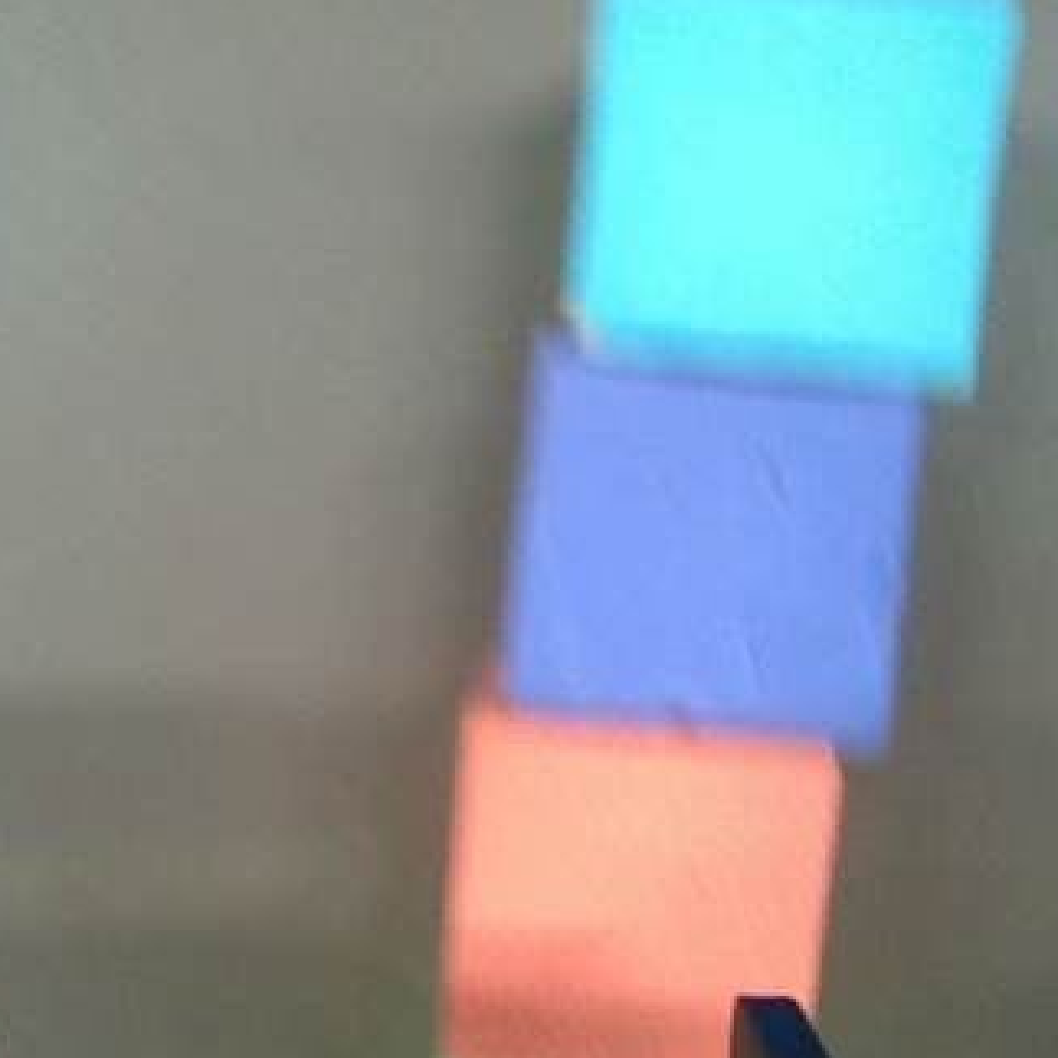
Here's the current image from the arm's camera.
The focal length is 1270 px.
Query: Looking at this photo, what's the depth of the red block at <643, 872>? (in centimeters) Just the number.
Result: 20.6
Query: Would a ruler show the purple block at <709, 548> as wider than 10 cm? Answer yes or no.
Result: No.
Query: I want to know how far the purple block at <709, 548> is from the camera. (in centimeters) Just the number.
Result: 20.9
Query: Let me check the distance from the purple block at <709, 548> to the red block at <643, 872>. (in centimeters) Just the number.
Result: 5.4
